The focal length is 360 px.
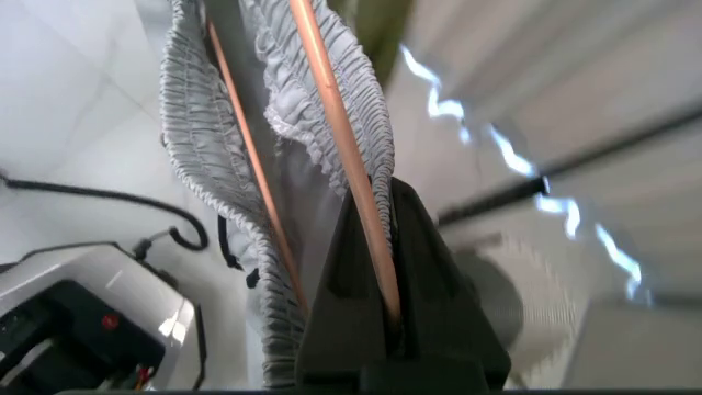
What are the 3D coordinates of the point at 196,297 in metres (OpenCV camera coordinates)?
(-0.448, 0.300, 1.029)

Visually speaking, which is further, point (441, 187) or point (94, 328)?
point (441, 187)

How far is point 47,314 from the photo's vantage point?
715 mm

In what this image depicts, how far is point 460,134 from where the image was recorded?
144.9cm

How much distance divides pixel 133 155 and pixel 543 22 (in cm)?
129.1

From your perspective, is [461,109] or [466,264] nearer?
[466,264]

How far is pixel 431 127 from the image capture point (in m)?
1.43

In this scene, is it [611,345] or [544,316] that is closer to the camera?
[544,316]

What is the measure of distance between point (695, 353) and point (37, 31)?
7.503 feet

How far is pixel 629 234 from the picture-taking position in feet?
4.60

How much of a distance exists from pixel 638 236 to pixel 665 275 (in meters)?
0.21

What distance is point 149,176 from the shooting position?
108.0cm

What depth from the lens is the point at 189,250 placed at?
3.471 ft

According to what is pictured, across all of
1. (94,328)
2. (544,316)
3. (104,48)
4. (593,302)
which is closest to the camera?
(94,328)

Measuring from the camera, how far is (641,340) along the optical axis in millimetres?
1212

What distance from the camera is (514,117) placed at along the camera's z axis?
4.357ft

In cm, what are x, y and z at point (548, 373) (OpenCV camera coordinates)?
(74.3, 66.5, 129.9)

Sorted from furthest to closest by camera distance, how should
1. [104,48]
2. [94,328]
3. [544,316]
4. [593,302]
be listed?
[593,302], [104,48], [544,316], [94,328]

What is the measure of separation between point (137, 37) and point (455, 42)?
110.4cm

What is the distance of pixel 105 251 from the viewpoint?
77.5 centimetres

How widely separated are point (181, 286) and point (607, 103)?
1392 mm

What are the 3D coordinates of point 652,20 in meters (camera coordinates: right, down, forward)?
(0.733, -0.423, 0.846)

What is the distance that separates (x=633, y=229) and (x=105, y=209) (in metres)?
1.86
